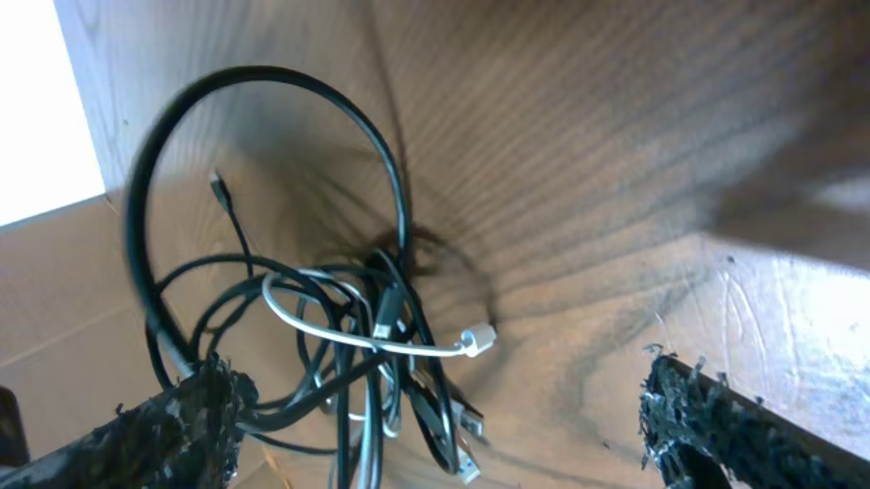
Does the plug near <479, 337> lie closer than 4.1 cm to the tips of the claw?
=> No
